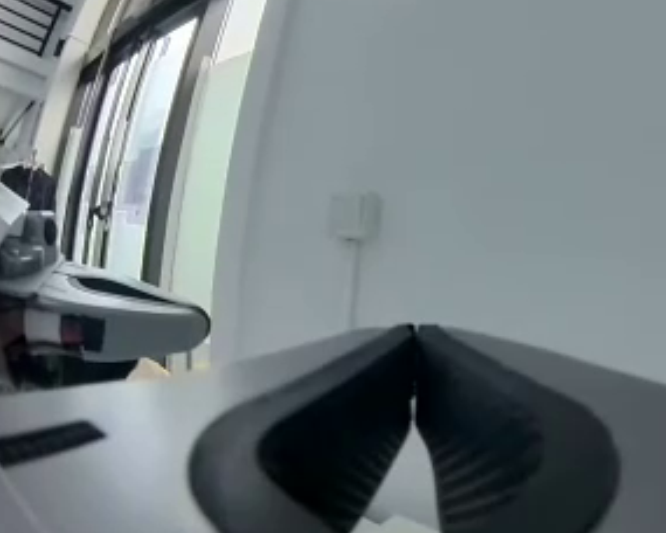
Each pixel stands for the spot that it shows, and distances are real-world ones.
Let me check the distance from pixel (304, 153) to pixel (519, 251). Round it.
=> Around 47 cm.
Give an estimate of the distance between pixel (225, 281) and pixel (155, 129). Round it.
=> Around 145 cm.
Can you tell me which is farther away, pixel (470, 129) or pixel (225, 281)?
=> Pixel (225, 281).
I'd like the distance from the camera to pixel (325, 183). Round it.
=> Around 69 cm.
